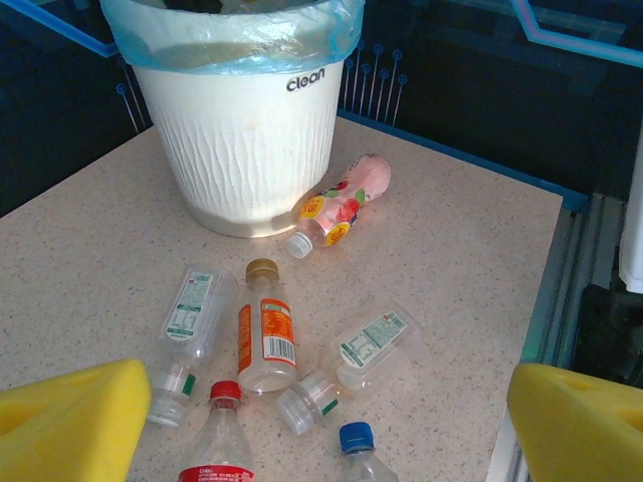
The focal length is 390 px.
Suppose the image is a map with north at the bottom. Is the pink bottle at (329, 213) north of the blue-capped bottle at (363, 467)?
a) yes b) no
b
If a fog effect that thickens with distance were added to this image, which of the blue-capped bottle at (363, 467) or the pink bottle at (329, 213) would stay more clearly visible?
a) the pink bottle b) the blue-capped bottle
b
